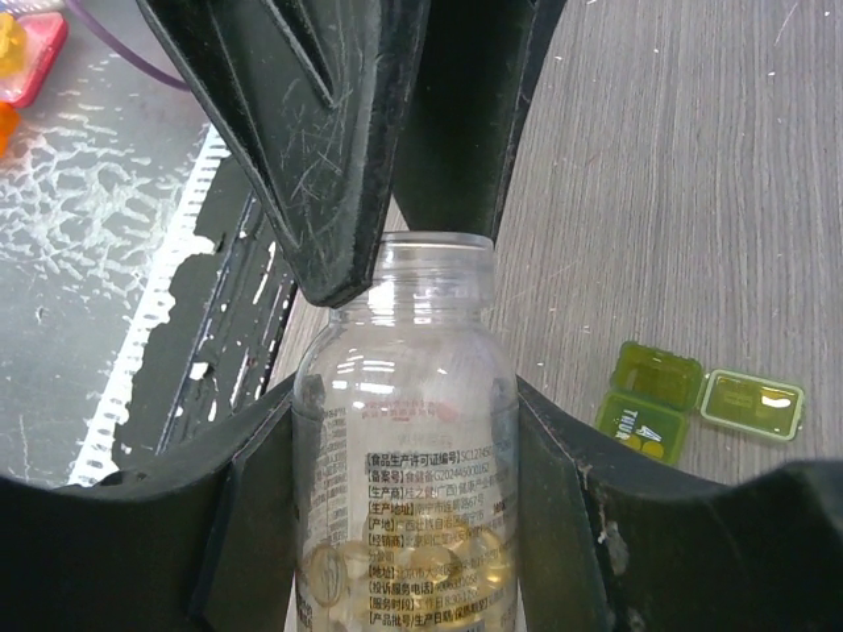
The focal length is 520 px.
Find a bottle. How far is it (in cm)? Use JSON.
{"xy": [405, 391], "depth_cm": 9.5}
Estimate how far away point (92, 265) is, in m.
0.422
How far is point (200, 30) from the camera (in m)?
0.104
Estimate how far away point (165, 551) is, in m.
0.060
